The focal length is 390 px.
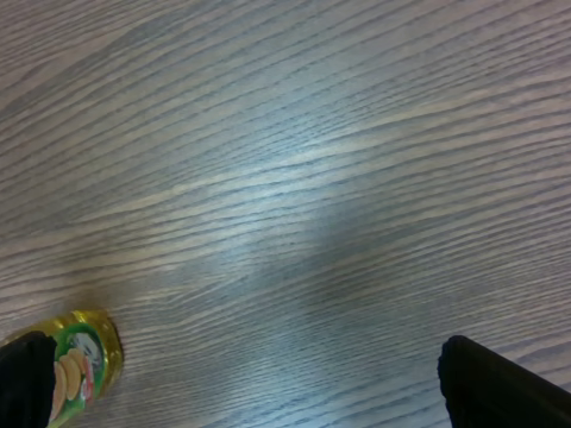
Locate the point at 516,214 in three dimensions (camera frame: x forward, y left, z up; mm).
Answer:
(254, -145, 0)

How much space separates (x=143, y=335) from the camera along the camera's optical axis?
271 mm

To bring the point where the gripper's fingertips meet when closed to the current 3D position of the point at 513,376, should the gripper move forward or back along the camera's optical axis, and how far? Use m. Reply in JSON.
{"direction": "back", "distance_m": 0.020}

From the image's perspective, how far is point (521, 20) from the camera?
25.1 cm

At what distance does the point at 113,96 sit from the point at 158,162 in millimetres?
59

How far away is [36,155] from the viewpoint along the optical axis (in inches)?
10.75

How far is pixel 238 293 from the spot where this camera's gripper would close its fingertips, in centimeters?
17.4

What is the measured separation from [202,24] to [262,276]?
180 millimetres

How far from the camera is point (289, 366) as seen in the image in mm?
265

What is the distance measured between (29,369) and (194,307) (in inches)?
7.51

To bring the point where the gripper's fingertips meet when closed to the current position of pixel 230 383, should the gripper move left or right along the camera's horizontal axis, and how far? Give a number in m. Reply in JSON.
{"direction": "left", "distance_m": 0.031}

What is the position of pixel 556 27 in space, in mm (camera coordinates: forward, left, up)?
(250, -167, 115)

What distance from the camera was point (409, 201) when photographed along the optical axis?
25.8cm

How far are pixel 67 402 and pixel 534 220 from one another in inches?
11.88

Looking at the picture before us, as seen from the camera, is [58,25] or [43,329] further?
[58,25]

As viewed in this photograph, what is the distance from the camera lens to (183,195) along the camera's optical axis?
26.7 cm

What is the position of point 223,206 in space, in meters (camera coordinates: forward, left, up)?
(0.265, 0.044, 0.005)

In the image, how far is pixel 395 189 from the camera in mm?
258

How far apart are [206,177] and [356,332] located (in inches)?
5.74

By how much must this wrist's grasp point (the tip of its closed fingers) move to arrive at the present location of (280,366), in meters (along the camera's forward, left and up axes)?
(0.171, -0.003, -0.070)

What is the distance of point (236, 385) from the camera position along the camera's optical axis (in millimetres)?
268

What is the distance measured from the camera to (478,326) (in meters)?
0.257

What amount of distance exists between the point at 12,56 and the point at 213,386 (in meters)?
0.286
